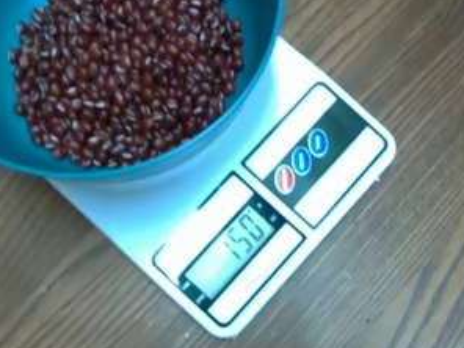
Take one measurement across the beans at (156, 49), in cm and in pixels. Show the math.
Actual size ≈ 12.1 cm
Edges: (16, 88), (238, 27)
Apparent size = √((238 − 16)² + (88 − 27)²) = 230 px
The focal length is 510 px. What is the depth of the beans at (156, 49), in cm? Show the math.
Distance = focal length × actual size ÷ apparent size = 510 × 12.1 ÷ 230 = 26.8 cm
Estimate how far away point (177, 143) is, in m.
0.257
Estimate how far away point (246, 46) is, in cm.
26.2
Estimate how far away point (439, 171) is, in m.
0.304
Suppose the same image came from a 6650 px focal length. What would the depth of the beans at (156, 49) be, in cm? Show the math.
Distance = focal length × actual size ÷ apparent size = 6650 × 12.1 ÷ 230 = 349.8 cm
